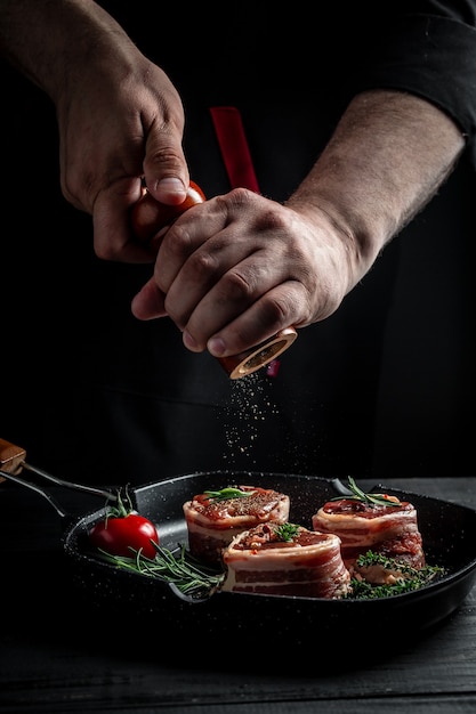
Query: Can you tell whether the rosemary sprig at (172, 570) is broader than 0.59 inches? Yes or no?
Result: Yes.
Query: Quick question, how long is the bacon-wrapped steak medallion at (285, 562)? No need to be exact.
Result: 3 inches.
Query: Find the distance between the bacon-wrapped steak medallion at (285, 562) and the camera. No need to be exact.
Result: 35 inches.
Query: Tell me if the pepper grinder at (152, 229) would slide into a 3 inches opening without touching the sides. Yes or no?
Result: Yes.
